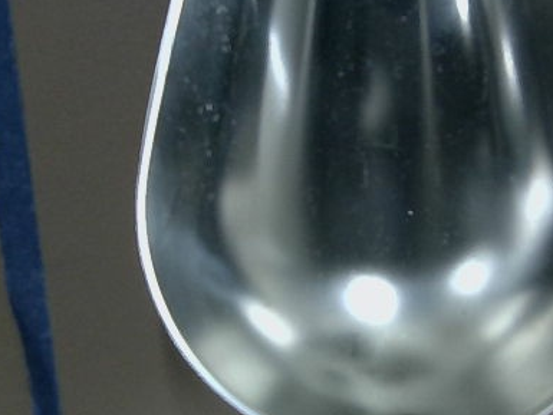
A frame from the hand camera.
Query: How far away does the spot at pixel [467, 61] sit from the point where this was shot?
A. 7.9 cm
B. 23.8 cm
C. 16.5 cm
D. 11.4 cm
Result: C.
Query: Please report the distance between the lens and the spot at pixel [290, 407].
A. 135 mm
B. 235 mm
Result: A.
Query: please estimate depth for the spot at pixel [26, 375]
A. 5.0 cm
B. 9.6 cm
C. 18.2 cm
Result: C.
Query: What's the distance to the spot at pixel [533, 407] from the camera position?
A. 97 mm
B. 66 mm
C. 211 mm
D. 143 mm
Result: D.
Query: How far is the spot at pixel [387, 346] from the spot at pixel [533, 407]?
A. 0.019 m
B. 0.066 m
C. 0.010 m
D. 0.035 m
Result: D.
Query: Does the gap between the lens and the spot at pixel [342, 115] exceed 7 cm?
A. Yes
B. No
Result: A.
